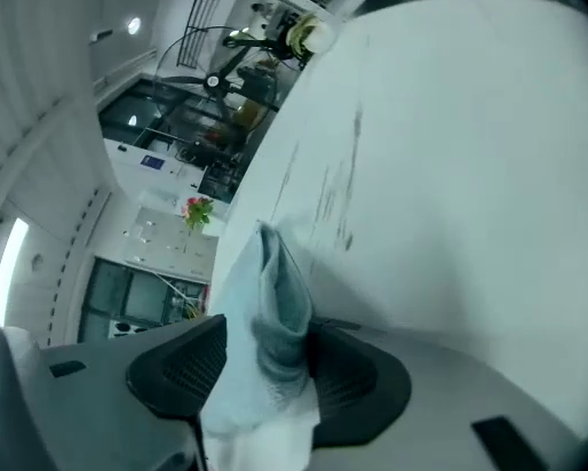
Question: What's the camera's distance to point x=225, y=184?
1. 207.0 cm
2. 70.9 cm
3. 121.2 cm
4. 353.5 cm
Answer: 4. 353.5 cm

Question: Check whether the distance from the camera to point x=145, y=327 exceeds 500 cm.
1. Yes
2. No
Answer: 2. No

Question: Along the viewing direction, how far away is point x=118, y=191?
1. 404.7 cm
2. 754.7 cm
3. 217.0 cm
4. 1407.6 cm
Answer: 3. 217.0 cm

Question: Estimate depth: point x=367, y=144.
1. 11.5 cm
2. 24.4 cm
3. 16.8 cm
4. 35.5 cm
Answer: 1. 11.5 cm

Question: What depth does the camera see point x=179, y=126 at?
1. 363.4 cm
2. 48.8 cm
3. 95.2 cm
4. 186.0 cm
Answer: 1. 363.4 cm

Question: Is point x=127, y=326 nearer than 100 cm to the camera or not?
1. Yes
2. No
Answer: 2. No

